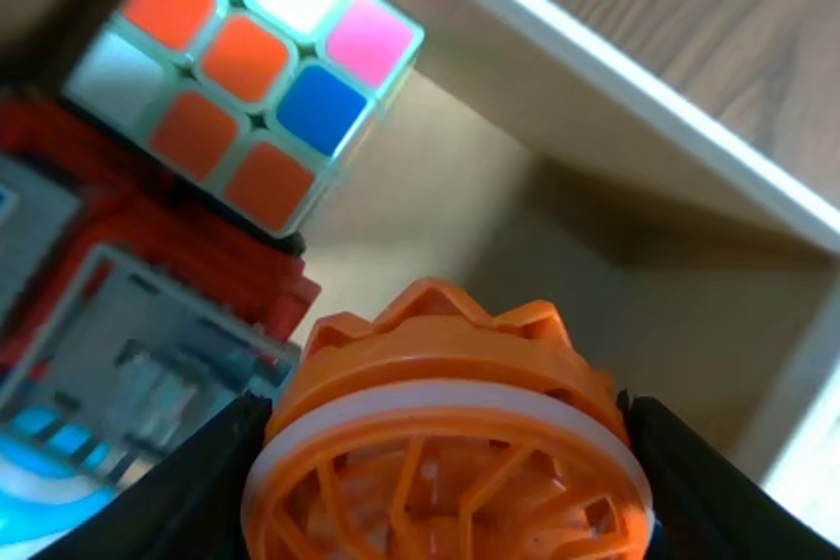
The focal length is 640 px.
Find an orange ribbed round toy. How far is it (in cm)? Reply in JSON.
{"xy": [444, 454], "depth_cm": 7.1}
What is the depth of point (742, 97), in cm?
20.8
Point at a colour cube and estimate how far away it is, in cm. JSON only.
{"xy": [247, 60], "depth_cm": 13.1}
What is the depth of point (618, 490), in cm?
7.1
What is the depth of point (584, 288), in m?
0.203
